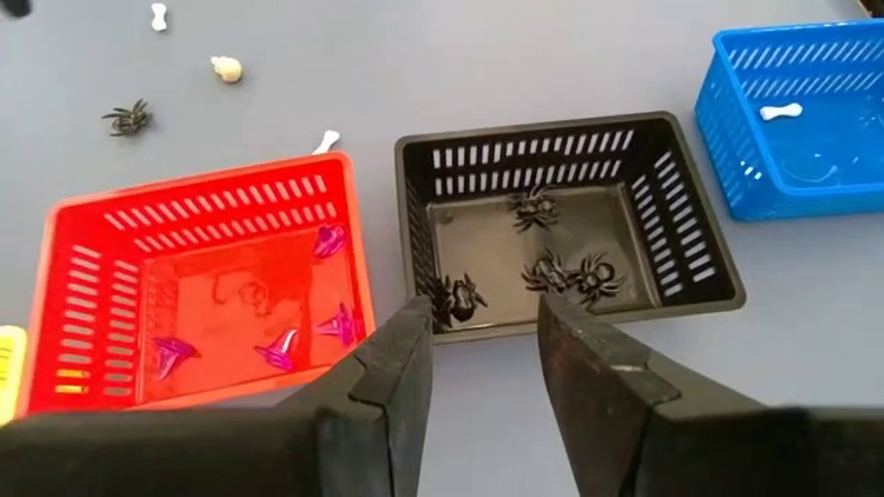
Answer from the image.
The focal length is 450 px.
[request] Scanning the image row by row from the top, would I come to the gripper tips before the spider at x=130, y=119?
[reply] no
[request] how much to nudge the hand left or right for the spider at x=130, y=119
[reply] left by 9 inches
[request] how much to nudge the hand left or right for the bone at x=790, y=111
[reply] right by 9 inches
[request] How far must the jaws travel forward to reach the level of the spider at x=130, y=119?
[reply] 9 inches
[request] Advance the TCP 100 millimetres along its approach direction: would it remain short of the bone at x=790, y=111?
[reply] yes
